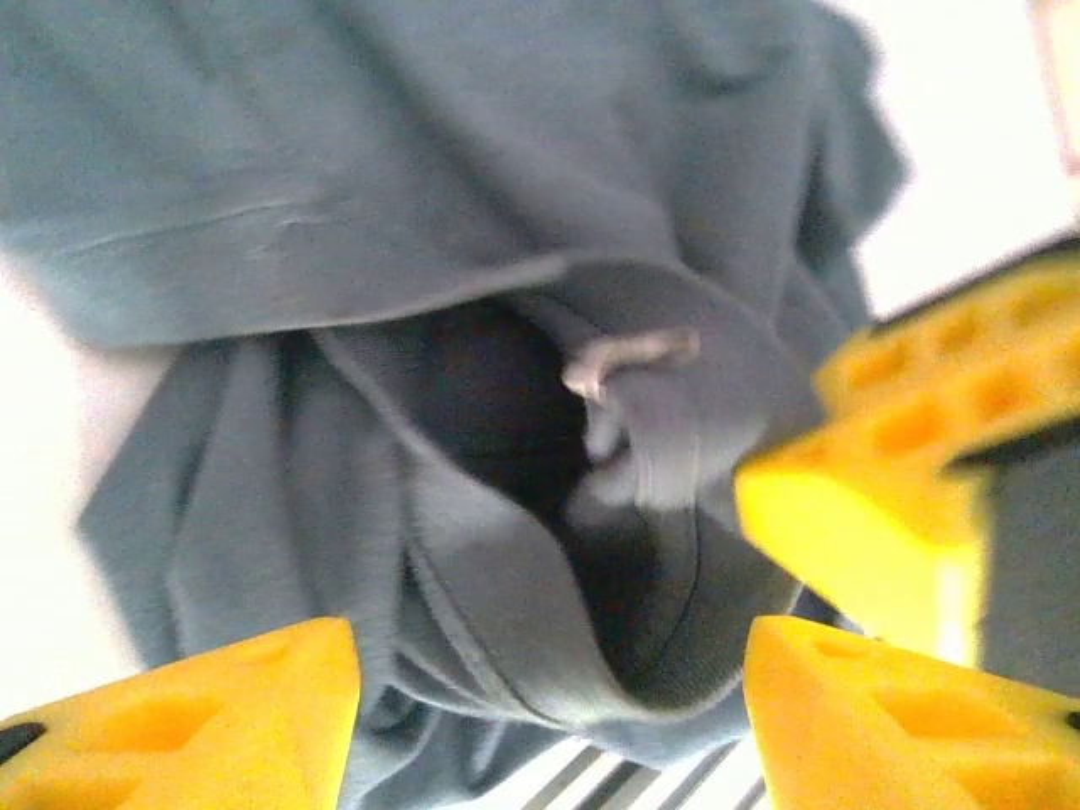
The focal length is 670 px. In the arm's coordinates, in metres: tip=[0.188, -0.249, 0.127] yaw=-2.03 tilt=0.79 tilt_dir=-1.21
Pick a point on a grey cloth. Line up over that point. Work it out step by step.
Grey cloth: pixel (388, 206)
Going straight down, the gripper lands at: (386, 586)
Gap right in the image ≈ -0.001 m
Gap up in the image ≈ 0.087 m
Image right, in the arm's axes = (cos(yaw), sin(yaw)) = (cos(-2.03), sin(-2.03)) = (-0.443, -0.896)
Image up, in the arm's axes = (-sin(yaw), cos(yaw)) = (0.896, -0.443)
Move = gap right × image right + gap up × image up = -0.001 × (-0.443, -0.896) + 0.087 × (0.896, -0.443) = (0.078, -0.038) m
New position = tip + move = (0.188, -0.249) + (0.078, -0.038) = (0.266, -0.287) m
Distance to move = √(0.078² + (-0.038)²) = 0.087 m
Lined up to begin with (within 0.02 m)? 0.087 ≥ 0.02, so no
